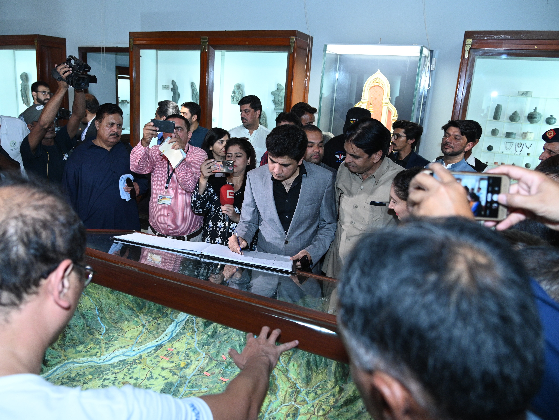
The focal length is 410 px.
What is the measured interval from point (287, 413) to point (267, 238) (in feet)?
4.73

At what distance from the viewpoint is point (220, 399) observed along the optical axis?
40.6 inches

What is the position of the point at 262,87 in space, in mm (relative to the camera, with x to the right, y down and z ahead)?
(-245, -1770, 5878)

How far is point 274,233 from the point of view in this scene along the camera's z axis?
2.82m

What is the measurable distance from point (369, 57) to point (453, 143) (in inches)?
69.6

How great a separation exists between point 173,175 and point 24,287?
2.62 meters

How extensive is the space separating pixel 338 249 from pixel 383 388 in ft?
7.58

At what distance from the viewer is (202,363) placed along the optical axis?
169 cm

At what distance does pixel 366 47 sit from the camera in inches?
200

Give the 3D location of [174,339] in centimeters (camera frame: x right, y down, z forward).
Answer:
(-47, 57, 178)

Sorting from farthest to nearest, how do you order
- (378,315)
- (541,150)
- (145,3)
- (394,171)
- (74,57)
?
1. (145,3)
2. (541,150)
3. (74,57)
4. (394,171)
5. (378,315)

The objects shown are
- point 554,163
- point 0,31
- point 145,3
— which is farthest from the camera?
point 0,31

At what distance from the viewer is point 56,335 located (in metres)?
0.96

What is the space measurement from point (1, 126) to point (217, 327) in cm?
377

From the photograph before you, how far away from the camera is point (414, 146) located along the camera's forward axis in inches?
187

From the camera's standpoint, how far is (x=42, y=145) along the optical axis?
12.8 feet

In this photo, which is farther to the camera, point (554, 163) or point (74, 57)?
point (74, 57)

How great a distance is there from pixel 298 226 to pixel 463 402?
2254 millimetres

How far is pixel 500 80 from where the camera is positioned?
469cm

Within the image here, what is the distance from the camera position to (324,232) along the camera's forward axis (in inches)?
115

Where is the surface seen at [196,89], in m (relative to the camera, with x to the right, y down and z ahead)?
(-1.29, -1.87, 6.24)

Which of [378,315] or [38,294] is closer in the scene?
[378,315]
